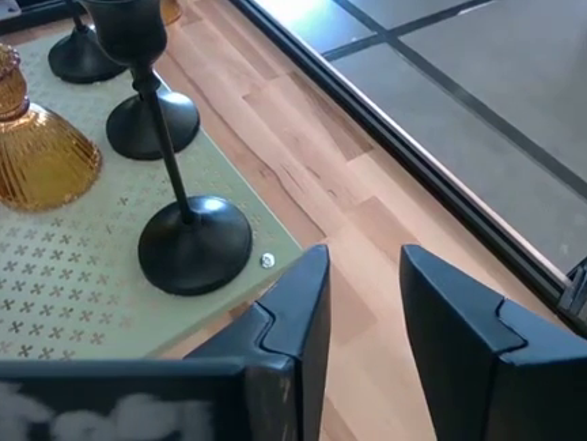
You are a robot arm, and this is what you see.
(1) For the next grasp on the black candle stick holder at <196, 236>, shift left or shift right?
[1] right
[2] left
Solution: 2
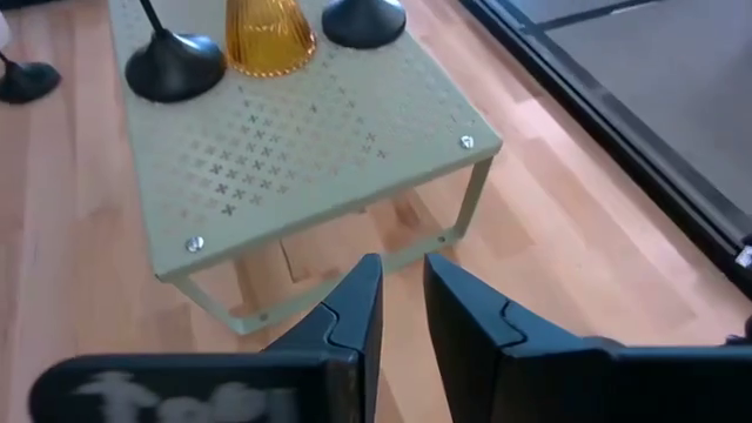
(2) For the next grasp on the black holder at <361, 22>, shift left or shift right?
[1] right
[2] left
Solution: 2
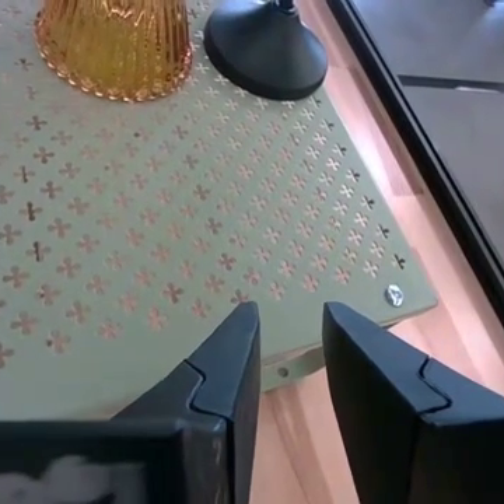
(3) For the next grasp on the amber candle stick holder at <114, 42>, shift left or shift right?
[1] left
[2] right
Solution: 1
